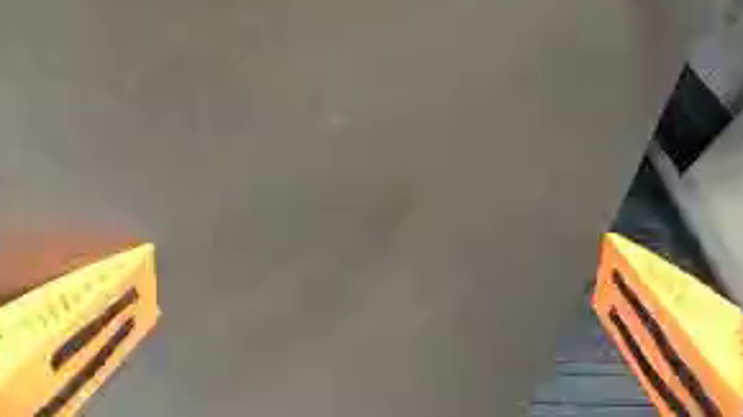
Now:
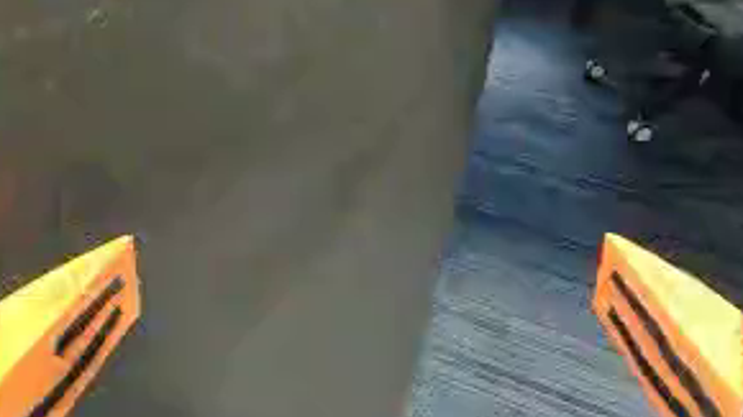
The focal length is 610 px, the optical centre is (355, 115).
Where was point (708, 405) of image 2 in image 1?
on the gripper
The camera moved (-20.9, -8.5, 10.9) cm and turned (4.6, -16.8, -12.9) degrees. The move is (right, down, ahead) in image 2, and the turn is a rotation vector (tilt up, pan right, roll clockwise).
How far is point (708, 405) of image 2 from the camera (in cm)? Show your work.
Match in image 1: it moves with the camera, so can't triangulate
Depth by eye ≈ 12.6 cm
